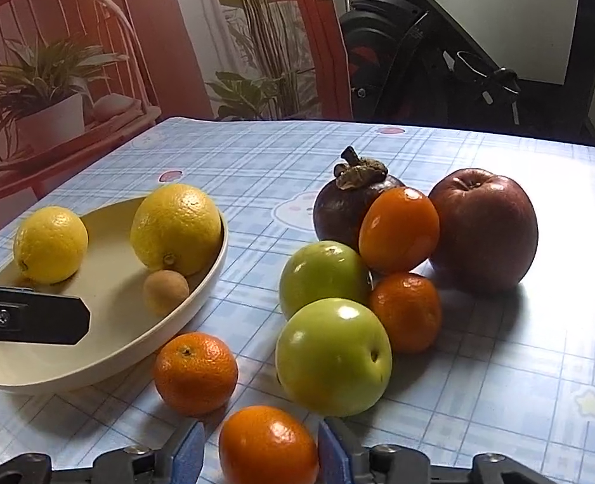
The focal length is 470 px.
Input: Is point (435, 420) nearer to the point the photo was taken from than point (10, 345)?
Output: yes
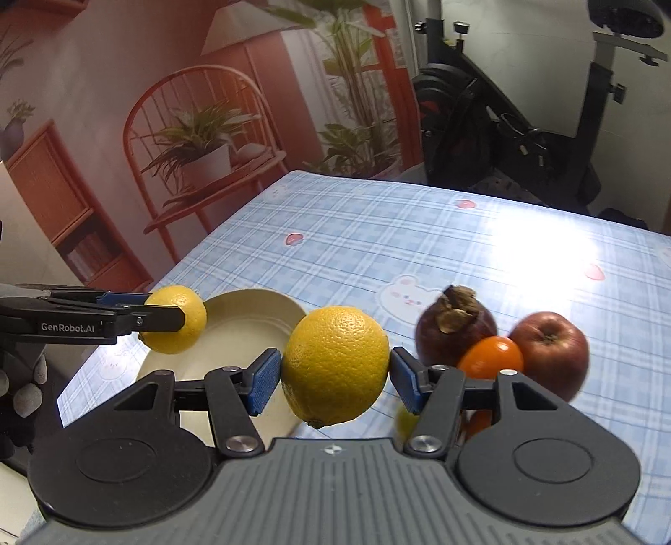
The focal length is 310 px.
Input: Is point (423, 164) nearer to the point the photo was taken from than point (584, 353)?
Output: no
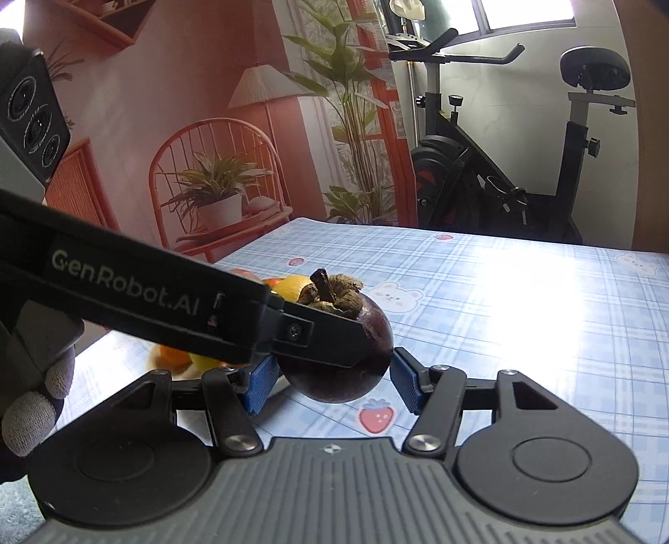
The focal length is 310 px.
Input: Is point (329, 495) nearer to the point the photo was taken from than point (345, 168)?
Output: yes
